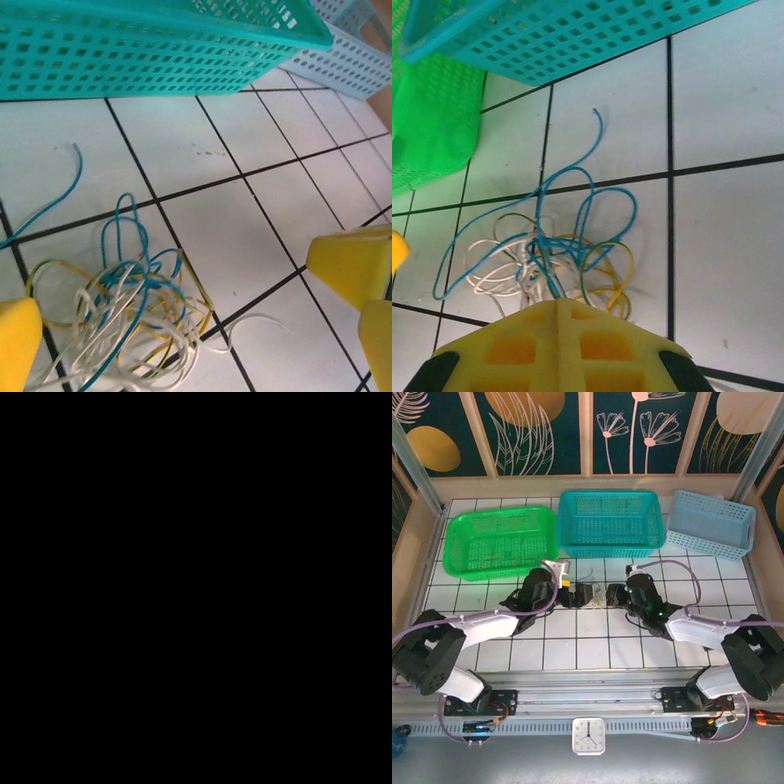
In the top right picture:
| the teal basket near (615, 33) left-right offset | Right by 3.9 centimeters |
